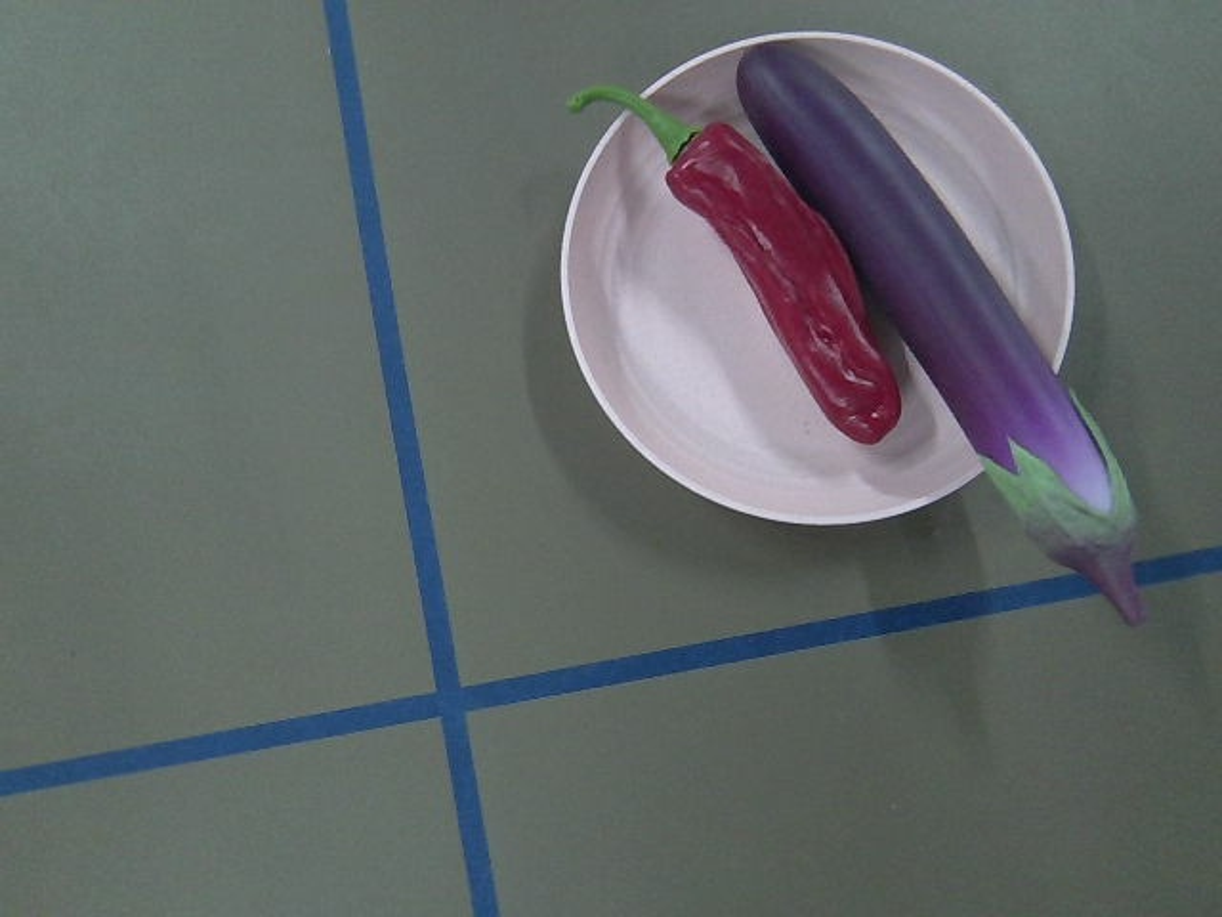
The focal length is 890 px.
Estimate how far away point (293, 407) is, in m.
0.377
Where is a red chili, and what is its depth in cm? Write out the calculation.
Location: (787, 249)
Edges: (646, 101), (900, 407)
Size in the image = √((900 - 646)² + (407 - 101)²) = 398 px
Actual size ≈ 15.4 cm
Depth = focal length · actual size / size in the image = 890 · 15.4 / 398 = 34.4 cm
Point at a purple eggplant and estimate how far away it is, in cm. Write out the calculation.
Location: (1041, 447)
Edges: (767, 44), (1141, 596)
Size in the image = √((1141 - 767)² + (596 - 44)²) = 667 px
Actual size ≈ 24.6 cm
Depth = focal length · actual size / size in the image = 890 · 24.6 / 667 = 32.8 cm
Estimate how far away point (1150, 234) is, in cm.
37.2
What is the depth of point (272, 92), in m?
0.392
